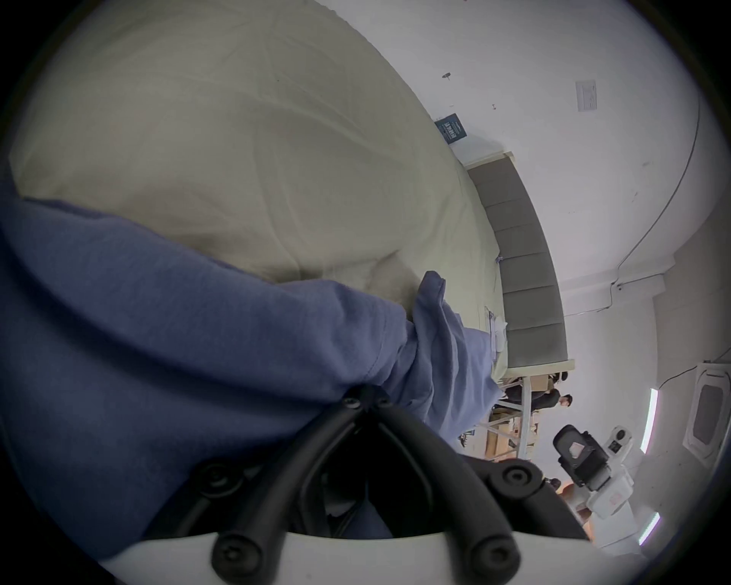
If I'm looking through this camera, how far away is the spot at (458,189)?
57.0 cm.
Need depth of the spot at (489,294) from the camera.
64.5 cm.
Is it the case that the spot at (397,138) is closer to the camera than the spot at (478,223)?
Yes.
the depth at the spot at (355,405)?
8.5 cm.
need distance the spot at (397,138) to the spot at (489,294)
58.0 cm.
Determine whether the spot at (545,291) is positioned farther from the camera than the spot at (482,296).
Yes.
